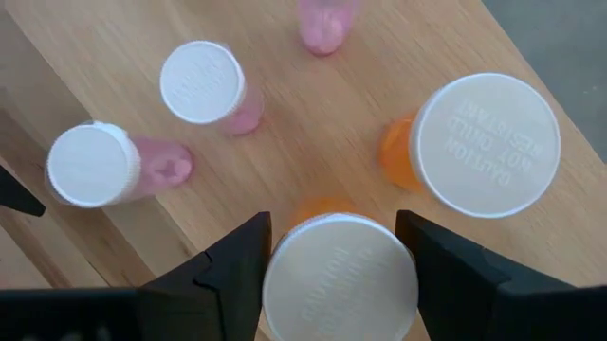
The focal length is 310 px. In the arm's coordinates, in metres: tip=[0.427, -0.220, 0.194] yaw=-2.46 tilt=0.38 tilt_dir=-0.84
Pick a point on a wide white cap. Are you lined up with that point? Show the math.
Wide white cap: at (340, 277)
Spot straight below the gripper: (339, 223)
Gap right in the image ≈ -0.003 m
Gap up in the image ≈ -0.010 m
Image right, in the arm's axes = (cos(yaw), sin(yaw)) = (cos(-2.46), sin(-2.46)) = (-0.777, -0.630)
Image up, in the arm's axes = (-sin(yaw), cos(yaw)) = (0.630, -0.777)
Move = gap right × image right + gap up × image up = -0.003 × (-0.777, -0.630) + (-0.010) × (0.630, -0.777) = (-0.004, 0.010) m
Goal = tip + move = (0.427, -0.220) + (-0.004, 0.010) = (0.423, -0.210) m
Distance to move = √((-0.004)² + 0.010²) = 0.011 m
Lined up (within 0.02 m)? 0.011 < 0.02, so yes
